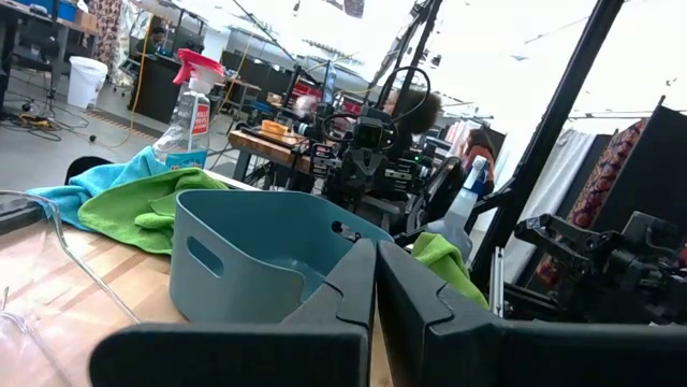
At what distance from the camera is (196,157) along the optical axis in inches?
24.06

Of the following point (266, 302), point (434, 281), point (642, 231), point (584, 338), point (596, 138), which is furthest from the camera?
point (596, 138)

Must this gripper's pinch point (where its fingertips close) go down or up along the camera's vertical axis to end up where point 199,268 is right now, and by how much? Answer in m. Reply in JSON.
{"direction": "down", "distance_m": 0.050}

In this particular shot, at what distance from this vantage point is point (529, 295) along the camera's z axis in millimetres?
839

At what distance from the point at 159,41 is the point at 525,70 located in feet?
17.237

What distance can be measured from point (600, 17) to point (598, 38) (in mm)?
40

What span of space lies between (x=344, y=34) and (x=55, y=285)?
16.965ft

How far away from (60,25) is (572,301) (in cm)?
564.0

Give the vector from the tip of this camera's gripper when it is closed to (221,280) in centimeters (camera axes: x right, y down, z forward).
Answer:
(-12.2, 5.6, 20.3)

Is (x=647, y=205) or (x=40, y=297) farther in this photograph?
(x=647, y=205)

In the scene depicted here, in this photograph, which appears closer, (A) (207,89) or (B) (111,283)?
(B) (111,283)

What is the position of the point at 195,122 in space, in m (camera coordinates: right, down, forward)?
(-0.253, -0.125, 0.585)

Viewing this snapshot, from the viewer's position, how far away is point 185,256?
0.352 metres

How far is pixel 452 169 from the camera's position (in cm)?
218.5

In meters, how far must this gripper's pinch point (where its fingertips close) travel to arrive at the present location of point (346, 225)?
0.439

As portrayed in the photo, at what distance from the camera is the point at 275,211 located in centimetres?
53.2

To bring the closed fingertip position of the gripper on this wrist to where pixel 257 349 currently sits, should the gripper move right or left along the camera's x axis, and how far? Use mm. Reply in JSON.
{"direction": "left", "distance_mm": 19}

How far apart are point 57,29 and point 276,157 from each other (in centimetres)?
420.5

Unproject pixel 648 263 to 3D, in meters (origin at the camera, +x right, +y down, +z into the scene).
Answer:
(0.652, 0.145, 0.740)

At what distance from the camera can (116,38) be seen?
4.887m

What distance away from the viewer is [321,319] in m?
0.060

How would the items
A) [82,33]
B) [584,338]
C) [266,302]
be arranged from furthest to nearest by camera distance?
[82,33], [266,302], [584,338]

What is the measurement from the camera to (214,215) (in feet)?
1.449

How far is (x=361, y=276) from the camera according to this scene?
7.7 cm

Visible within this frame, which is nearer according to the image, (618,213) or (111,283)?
(111,283)

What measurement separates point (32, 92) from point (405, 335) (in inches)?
222.65

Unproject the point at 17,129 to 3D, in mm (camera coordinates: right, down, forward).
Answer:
(-2949, -600, 3093)
